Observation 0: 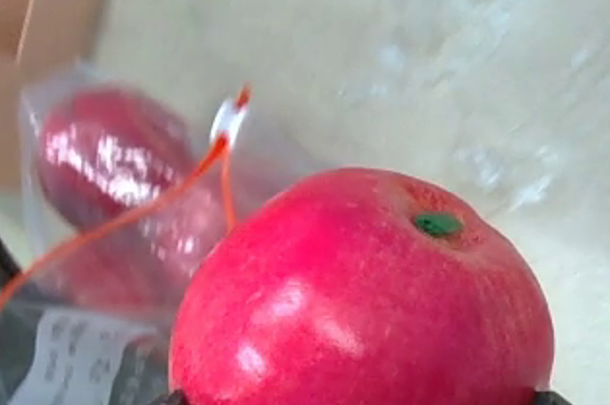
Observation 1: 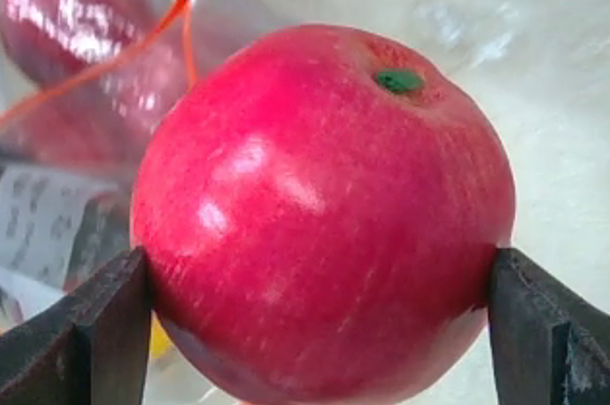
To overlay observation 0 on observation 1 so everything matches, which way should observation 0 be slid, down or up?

Up

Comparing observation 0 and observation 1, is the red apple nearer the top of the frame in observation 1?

Yes

